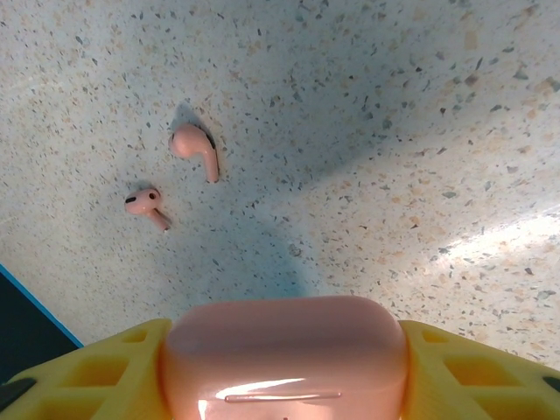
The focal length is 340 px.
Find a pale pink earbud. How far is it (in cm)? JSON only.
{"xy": [189, 140], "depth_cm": 15.7}
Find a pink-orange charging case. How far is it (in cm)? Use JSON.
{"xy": [313, 358], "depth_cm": 7.2}
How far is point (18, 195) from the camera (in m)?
0.311
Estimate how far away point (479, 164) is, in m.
0.116
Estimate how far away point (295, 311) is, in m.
0.079
